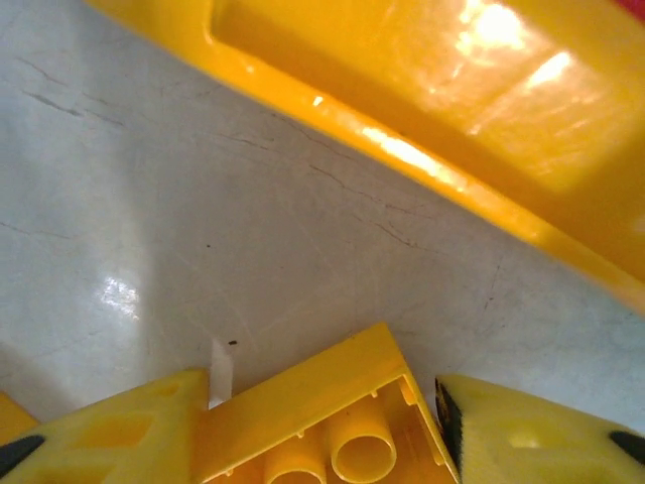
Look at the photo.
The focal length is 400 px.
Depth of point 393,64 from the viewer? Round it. 8 centimetres
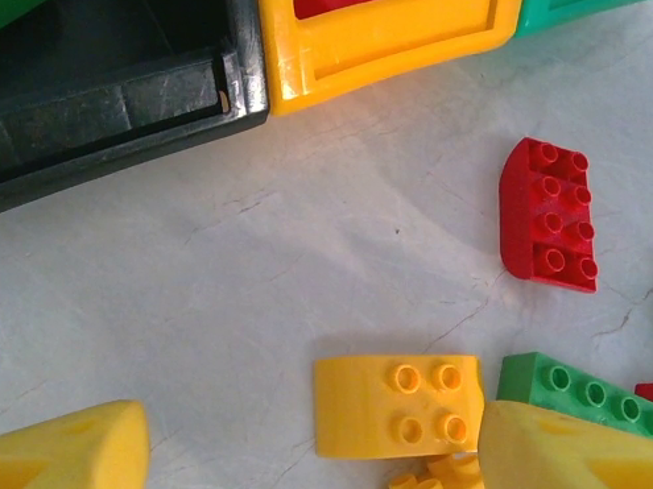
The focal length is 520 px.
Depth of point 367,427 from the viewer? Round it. 16 centimetres
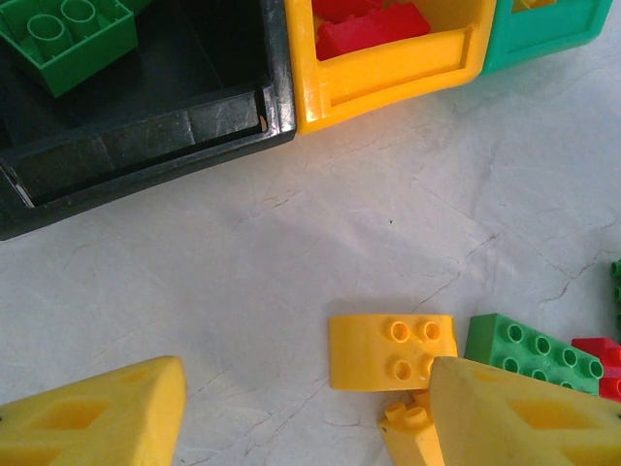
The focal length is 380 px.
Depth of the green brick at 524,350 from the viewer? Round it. 18 centimetres
